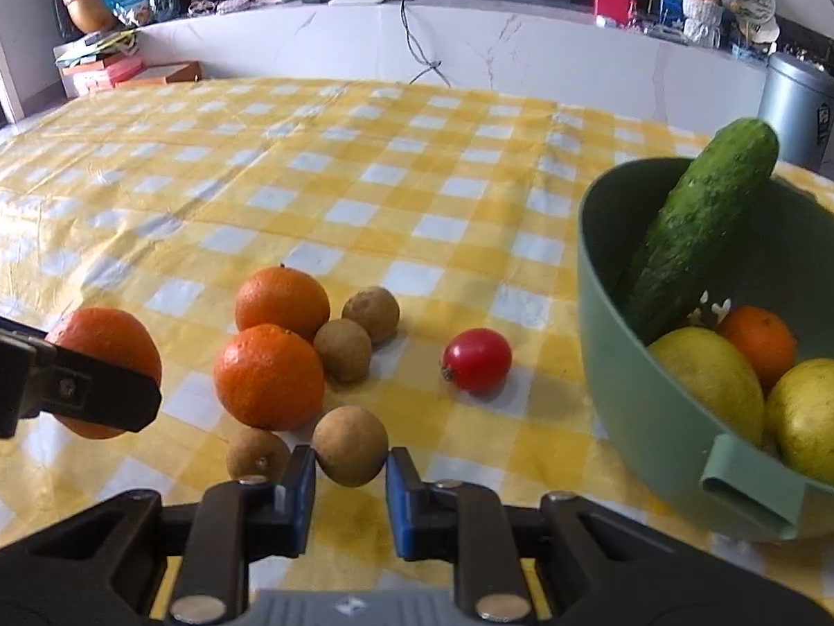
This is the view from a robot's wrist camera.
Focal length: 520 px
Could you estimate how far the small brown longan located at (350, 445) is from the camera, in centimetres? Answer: 13cm
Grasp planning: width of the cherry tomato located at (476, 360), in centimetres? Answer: 3cm
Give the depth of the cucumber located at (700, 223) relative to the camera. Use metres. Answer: 0.19m
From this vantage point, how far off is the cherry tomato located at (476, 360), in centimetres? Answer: 22cm
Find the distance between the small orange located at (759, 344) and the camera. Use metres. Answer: 0.18m
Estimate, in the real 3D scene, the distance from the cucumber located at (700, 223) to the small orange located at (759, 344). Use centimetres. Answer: 6cm
